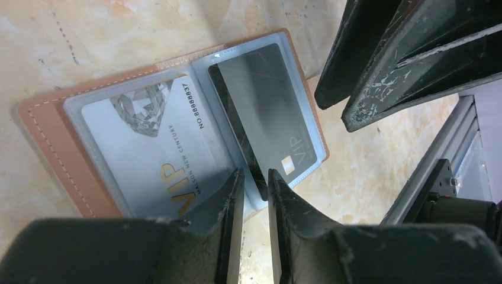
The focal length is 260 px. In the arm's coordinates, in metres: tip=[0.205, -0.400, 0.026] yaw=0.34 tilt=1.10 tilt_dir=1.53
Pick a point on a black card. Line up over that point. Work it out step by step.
Black card: pixel (251, 81)
Where the gripper would land: (252, 175)
Error right in the picture ≈ -0.004 m
Error up in the picture ≈ 0.055 m
Picture right, in the arm's axes = (cos(yaw), sin(yaw)) = (cos(0.34), sin(0.34)) = (0.943, 0.333)
Picture up, in the arm's axes = (-sin(yaw), cos(yaw)) = (-0.333, 0.943)
Move = error right × picture right + error up × picture up = -0.004 × (0.943, 0.333) + 0.055 × (-0.333, 0.943) = (-0.022, 0.051) m
Target = tip + move = (0.205, -0.400) + (-0.022, 0.051) = (0.183, -0.349) m
Length of the move = √((-0.022)² + 0.051²) = 0.056 m
Lined up before moving (within 0.02 m)? 0.056 ≥ 0.02, so no
